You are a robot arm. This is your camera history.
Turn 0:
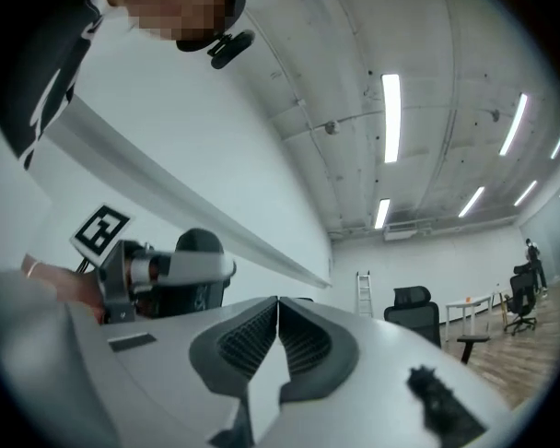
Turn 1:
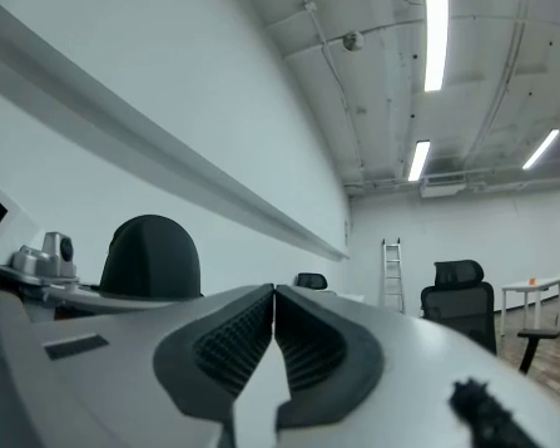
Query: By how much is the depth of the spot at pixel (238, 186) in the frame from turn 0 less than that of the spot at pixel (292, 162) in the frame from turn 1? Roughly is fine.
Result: 69 cm
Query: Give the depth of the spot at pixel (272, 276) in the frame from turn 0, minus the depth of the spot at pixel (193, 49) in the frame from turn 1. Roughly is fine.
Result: 89 cm
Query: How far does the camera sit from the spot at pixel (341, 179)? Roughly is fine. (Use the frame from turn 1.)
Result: About 451 cm
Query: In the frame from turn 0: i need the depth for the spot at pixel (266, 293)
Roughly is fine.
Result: About 135 cm
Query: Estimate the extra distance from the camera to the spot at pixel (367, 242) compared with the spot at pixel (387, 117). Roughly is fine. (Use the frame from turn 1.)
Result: About 276 cm
